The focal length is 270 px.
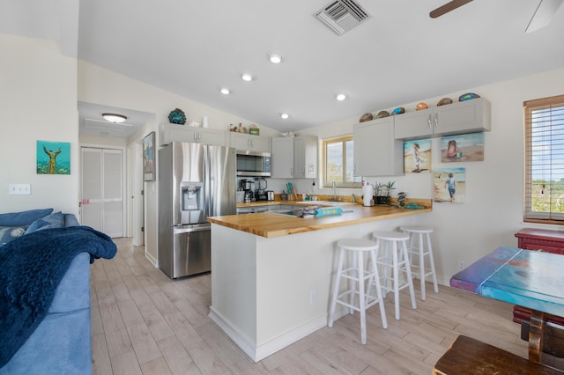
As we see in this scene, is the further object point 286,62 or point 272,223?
point 286,62

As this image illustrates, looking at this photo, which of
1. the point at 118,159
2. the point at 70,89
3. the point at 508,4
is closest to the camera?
the point at 508,4

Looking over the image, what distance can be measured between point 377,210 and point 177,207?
2545 millimetres

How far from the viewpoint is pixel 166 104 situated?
4.13 m

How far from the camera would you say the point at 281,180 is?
541 centimetres

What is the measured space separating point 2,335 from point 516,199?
13.2ft

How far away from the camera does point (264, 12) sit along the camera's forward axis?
228 cm

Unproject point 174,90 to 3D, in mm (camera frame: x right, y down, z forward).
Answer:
(-1637, -1489, 4062)

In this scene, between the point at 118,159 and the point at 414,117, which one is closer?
the point at 414,117

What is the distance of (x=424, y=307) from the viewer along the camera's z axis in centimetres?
270

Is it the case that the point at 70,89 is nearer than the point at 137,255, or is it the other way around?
the point at 70,89

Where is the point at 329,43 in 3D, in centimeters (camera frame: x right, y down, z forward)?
(45, -138, 255)

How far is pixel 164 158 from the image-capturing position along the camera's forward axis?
12.4ft

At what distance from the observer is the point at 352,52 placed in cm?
264

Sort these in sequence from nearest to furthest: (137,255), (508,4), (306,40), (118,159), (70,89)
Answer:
(508,4) → (306,40) → (70,89) → (137,255) → (118,159)

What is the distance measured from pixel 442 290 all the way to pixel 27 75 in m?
5.17

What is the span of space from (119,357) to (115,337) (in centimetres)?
31

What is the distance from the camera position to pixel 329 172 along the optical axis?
4.80 meters

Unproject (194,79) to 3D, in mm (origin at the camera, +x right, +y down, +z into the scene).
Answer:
(-1200, -1478, 3637)

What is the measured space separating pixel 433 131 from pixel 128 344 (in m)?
3.66

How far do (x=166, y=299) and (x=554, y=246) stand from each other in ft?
12.3

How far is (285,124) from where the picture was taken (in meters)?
4.92

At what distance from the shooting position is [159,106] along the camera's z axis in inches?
160
